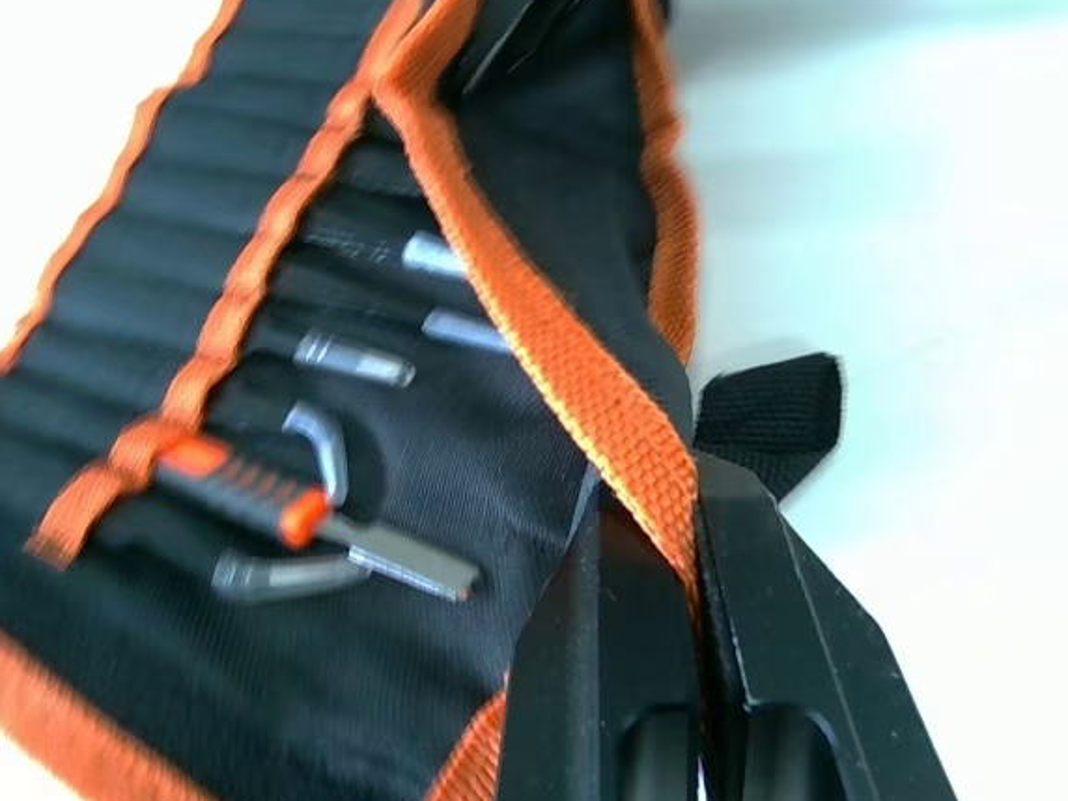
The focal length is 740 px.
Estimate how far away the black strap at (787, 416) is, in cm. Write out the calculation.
True size ≈ 2.3 cm
Opposite edges: (723, 376), (835, 446)
Apparent size = sqrt((835 - 723)^2 + (446 - 376)^2) = 132 px
Depth = focal length * true size / apparent size = 740 * 2.3 / 132 = 12.9 cm
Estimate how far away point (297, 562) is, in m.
0.13
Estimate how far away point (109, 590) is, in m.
0.14
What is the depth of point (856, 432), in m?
0.13
